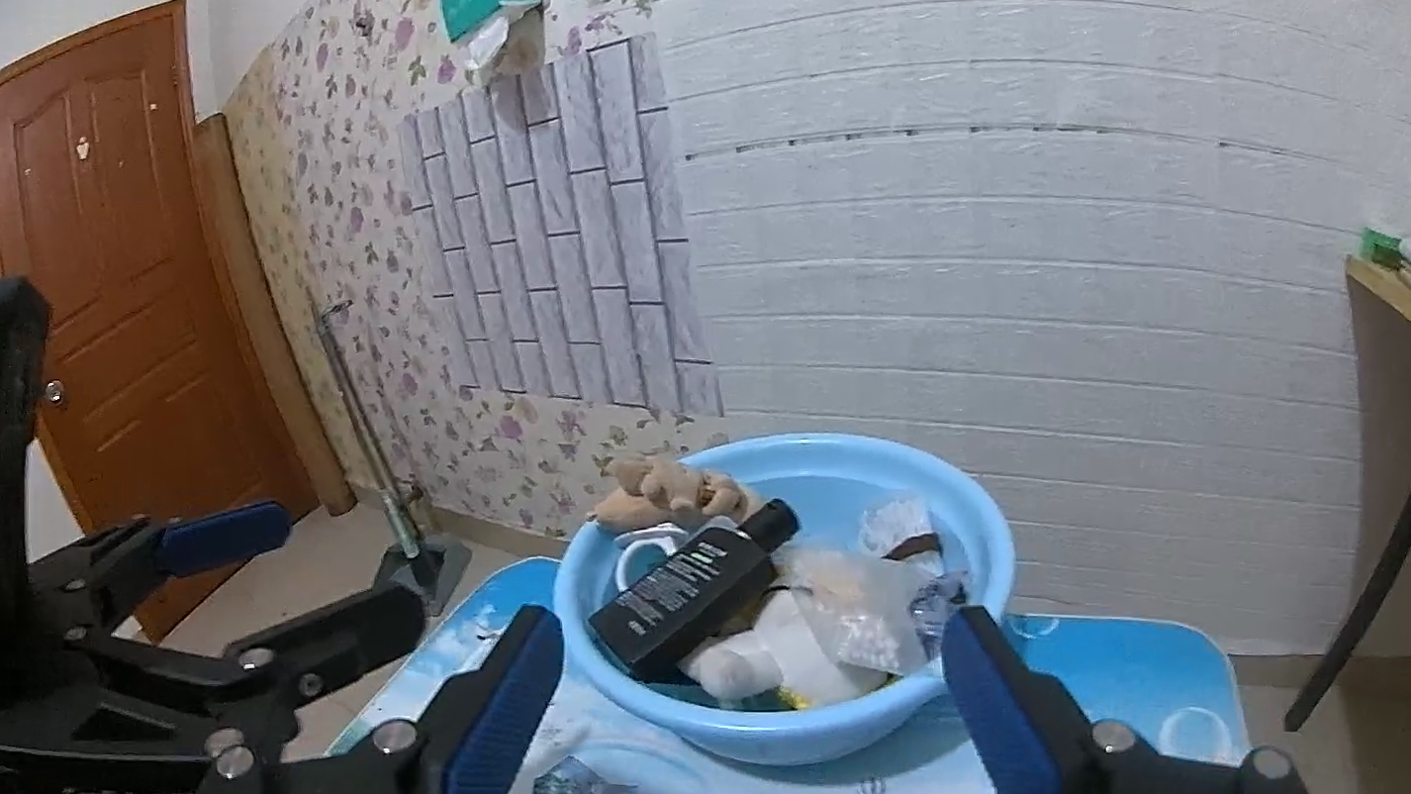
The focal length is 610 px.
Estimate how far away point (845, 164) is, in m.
0.677
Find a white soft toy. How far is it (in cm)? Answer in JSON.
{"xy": [779, 654], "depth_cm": 27.6}
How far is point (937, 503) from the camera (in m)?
0.369
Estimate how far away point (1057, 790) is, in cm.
6.5
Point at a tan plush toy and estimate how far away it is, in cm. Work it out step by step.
Location: (658, 489)
Edge pixels: (606, 496), (744, 486)
Size in pixels = sqrt((744 - 606)^2 + (496 - 486)^2) = 138 px
Actual size ≈ 8.8 cm
Distance = focal length * actual size / size in pixels = 610 * 8.8 / 138 = 38.9 cm
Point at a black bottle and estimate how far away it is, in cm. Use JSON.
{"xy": [723, 569], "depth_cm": 29.5}
